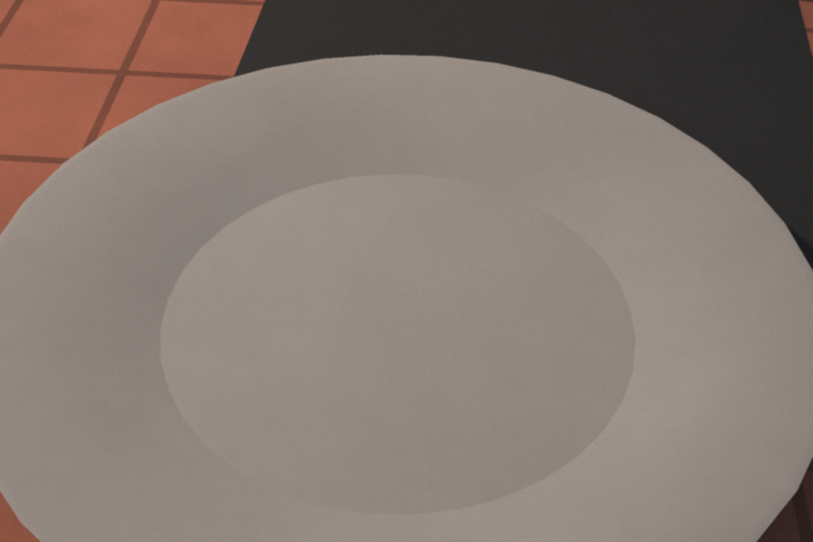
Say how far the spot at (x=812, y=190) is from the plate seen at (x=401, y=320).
roughly 15.7 cm
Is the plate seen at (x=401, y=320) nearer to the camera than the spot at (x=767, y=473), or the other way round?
the spot at (x=767, y=473)
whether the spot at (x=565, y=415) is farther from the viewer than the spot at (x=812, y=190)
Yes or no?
no
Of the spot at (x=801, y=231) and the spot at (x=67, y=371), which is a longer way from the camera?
the spot at (x=801, y=231)
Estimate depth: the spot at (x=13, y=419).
roughly 30.3 cm
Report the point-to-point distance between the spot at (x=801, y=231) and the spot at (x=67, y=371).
roughly 23.7 cm
